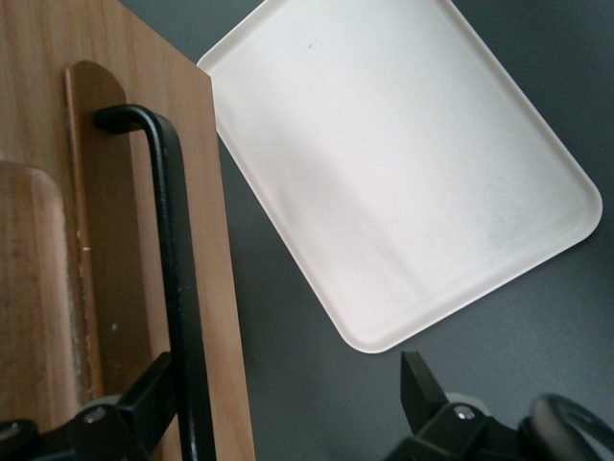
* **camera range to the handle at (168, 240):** 5.4 inches
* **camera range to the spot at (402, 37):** 14.5 inches
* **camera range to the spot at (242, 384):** 8.7 inches
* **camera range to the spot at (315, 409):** 16.0 inches
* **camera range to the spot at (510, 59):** 13.5 inches
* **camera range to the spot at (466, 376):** 14.3 inches
